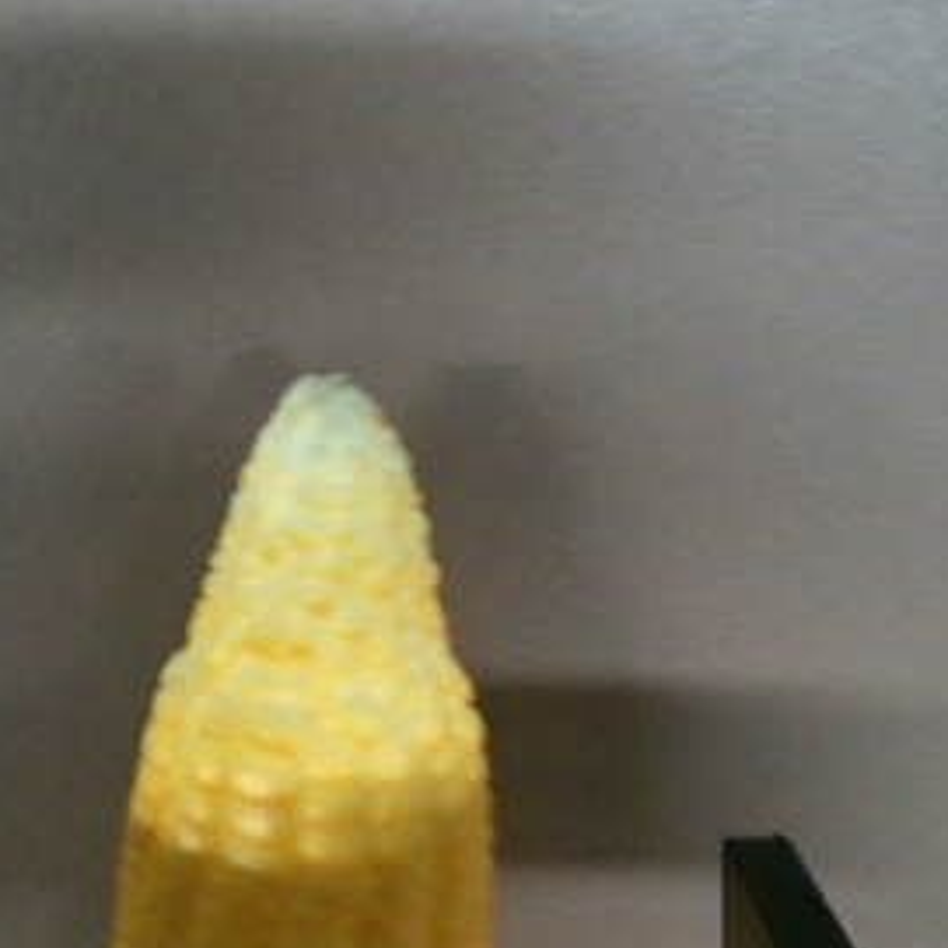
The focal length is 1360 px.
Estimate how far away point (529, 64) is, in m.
0.154
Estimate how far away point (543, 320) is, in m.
0.161
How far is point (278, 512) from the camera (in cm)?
14.4
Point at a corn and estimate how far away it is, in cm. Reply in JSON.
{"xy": [306, 904], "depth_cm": 13.2}
